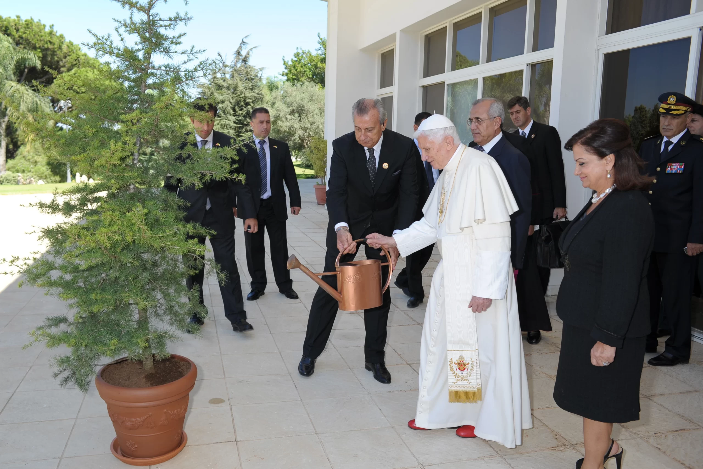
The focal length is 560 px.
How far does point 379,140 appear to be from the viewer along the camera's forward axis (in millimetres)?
3926

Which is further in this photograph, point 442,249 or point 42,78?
point 42,78

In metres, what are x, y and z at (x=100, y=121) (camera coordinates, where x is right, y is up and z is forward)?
(-1.22, 0.55, 2.73)

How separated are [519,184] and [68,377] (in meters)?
3.19

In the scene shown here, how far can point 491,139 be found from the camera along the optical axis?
433 cm

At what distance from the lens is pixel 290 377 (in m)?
4.12

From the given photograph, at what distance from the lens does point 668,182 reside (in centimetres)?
444

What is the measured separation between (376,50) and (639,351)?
11.6 m

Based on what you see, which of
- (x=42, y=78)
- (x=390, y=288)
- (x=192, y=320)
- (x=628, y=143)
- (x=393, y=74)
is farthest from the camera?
(x=42, y=78)

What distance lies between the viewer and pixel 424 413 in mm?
3271

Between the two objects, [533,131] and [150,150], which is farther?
[533,131]

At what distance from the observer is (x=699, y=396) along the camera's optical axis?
12.8ft

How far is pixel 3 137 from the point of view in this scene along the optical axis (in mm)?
38781

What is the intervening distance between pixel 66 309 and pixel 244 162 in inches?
94.1

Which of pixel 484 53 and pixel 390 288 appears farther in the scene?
pixel 484 53

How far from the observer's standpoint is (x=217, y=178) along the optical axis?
3.02m

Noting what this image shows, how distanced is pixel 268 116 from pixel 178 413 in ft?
12.7

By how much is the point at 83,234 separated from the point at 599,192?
2350mm

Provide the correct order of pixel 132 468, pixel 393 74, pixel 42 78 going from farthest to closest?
1. pixel 42 78
2. pixel 393 74
3. pixel 132 468

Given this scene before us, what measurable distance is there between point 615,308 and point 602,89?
439 centimetres

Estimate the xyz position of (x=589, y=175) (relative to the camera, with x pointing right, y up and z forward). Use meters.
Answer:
(1.05, 0.26, 2.49)

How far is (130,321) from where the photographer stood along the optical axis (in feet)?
9.25

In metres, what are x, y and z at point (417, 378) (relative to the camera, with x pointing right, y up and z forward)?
(0.50, -1.08, 4.21)
